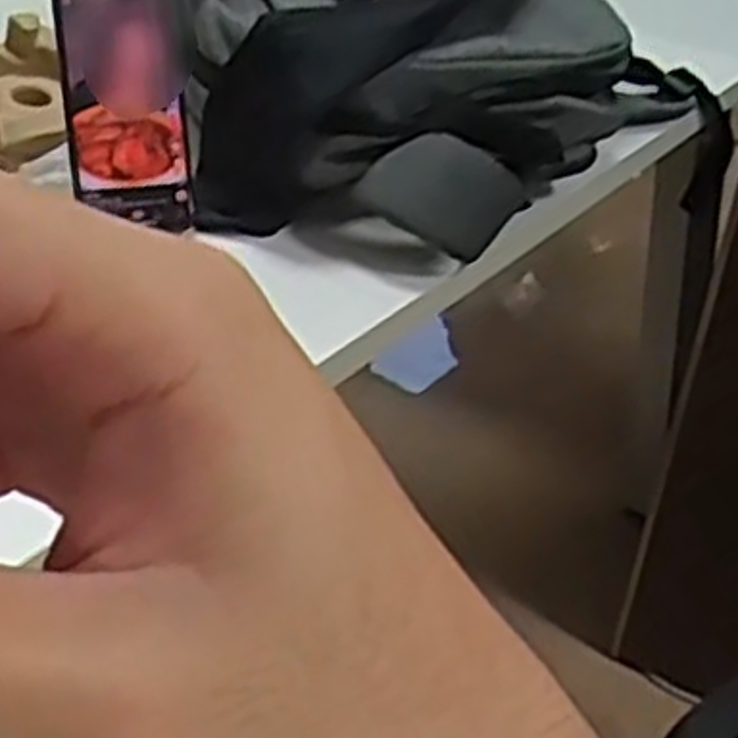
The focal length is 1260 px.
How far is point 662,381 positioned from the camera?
5.443ft

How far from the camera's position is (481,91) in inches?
32.53

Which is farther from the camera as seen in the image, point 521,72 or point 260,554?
point 521,72

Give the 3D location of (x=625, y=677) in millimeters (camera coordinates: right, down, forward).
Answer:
(299, 361, 1509)

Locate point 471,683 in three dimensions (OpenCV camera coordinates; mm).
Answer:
(15, 48, 194)

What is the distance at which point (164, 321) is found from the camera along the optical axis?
0.164m

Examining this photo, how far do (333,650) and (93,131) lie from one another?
0.656 m

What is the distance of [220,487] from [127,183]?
2.160 feet

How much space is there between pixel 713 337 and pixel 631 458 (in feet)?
1.148

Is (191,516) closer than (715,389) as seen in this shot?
Yes

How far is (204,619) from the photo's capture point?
164mm

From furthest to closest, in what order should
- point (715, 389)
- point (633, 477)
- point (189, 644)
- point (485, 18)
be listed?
1. point (633, 477)
2. point (715, 389)
3. point (485, 18)
4. point (189, 644)

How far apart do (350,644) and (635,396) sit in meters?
1.579

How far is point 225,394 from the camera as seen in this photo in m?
0.167

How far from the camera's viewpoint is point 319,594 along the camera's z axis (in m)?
0.172

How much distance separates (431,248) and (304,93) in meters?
0.127

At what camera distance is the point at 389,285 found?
77.9 cm

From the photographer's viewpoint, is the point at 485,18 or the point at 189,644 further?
the point at 485,18

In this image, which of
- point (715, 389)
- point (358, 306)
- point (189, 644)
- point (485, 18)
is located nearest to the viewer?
point (189, 644)

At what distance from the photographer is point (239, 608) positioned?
16.6 centimetres

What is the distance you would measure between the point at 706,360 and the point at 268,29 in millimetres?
808

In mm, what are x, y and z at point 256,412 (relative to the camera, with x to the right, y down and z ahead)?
(-15, 6, 170)

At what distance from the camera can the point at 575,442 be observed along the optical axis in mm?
1804
